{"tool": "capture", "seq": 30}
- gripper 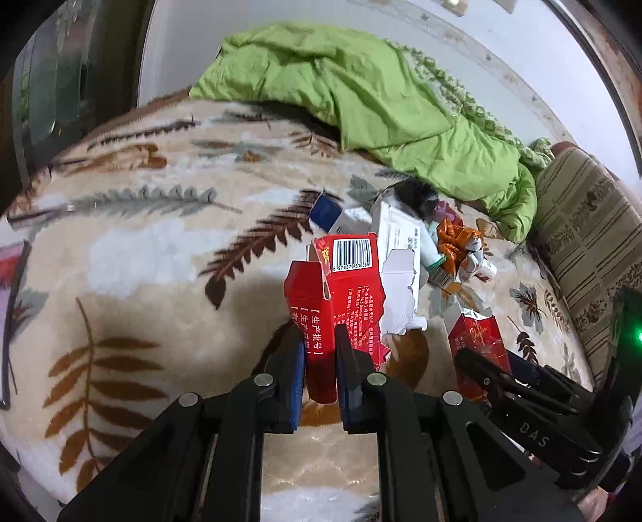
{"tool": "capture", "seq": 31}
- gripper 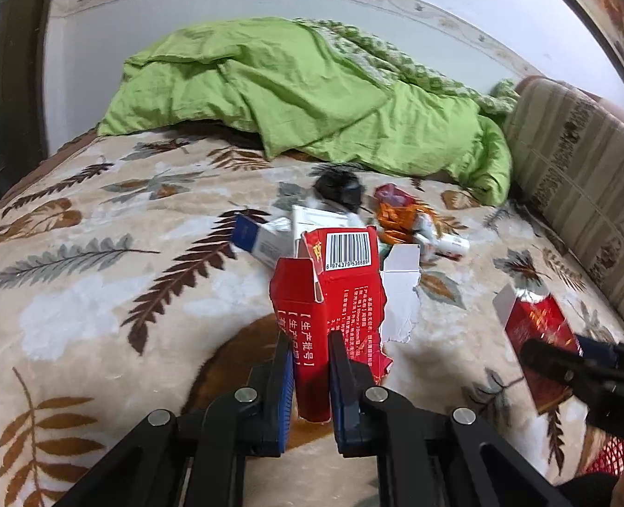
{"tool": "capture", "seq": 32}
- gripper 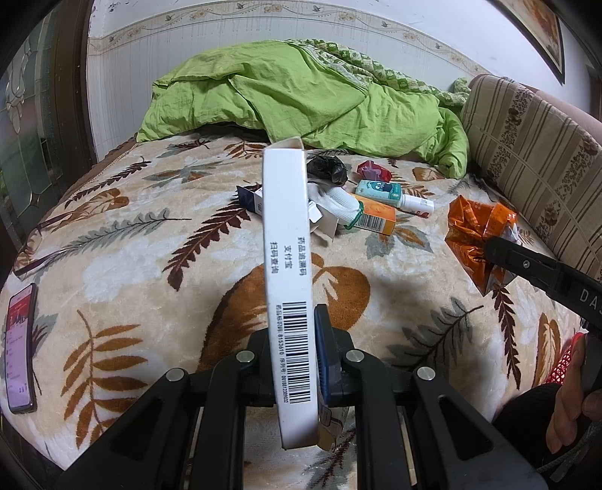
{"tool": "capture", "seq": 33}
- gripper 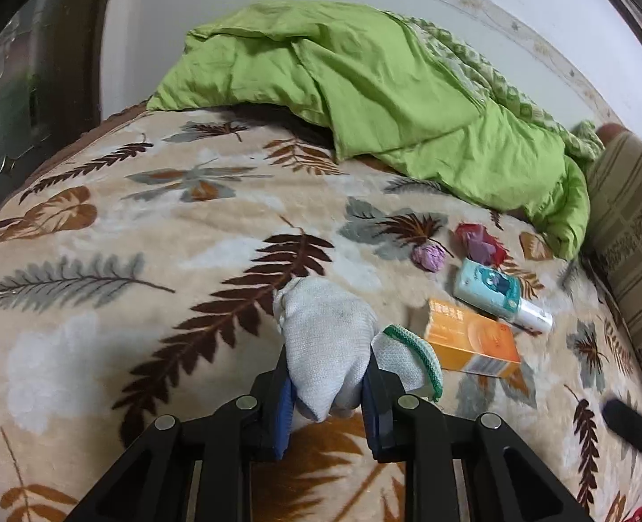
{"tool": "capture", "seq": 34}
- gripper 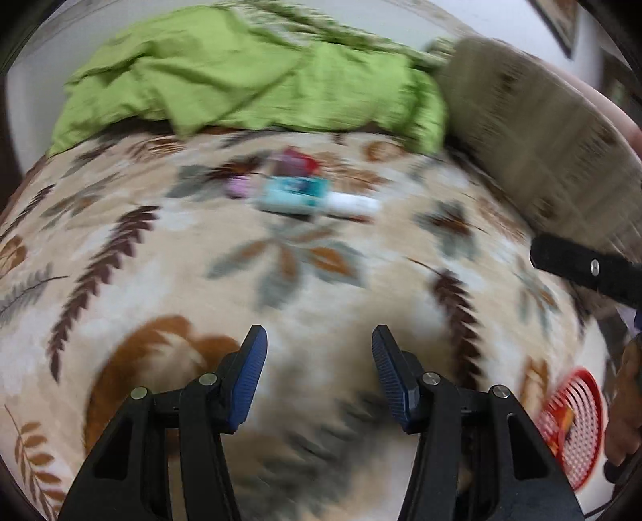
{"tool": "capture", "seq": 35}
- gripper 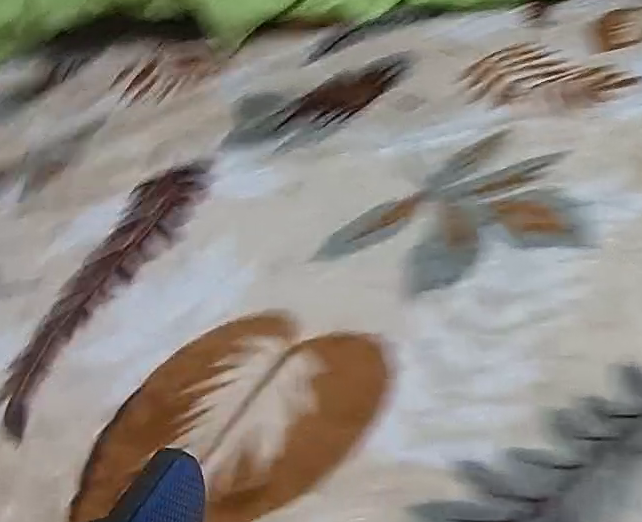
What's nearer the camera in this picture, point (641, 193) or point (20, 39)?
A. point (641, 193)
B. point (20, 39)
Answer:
A
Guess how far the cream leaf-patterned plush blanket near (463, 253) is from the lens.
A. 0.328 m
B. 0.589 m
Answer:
A
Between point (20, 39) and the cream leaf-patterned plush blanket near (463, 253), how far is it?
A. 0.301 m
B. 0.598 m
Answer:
B
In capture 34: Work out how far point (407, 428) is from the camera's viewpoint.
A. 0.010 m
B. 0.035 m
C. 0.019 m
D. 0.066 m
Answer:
D
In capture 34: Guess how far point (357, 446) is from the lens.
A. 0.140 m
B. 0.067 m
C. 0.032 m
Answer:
A
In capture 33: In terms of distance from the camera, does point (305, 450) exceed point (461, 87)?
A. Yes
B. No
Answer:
B
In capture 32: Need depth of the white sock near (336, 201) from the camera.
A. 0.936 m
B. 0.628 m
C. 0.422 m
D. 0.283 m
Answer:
D
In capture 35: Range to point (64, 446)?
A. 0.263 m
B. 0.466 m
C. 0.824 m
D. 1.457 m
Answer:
A
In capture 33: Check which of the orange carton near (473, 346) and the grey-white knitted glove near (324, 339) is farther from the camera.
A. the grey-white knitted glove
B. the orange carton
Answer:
B
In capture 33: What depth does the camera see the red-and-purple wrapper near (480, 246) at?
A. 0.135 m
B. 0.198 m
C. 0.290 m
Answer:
C
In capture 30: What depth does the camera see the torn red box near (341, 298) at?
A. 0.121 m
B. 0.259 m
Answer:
A
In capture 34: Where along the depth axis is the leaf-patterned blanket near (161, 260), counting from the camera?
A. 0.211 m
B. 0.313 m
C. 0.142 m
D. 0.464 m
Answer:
A
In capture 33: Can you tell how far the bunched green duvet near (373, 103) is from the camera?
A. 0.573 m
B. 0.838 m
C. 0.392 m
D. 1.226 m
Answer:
C
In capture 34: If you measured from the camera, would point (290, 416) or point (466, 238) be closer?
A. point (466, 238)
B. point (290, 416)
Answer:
B
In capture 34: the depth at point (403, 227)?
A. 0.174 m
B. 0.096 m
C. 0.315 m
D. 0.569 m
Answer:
C
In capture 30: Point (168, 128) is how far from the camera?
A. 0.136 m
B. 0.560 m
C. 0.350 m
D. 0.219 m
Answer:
C
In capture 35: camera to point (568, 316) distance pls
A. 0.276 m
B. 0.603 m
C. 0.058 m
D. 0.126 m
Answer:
A
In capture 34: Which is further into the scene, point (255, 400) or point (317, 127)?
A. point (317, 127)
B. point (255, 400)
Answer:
A
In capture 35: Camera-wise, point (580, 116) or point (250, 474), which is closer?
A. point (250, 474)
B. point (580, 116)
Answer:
A
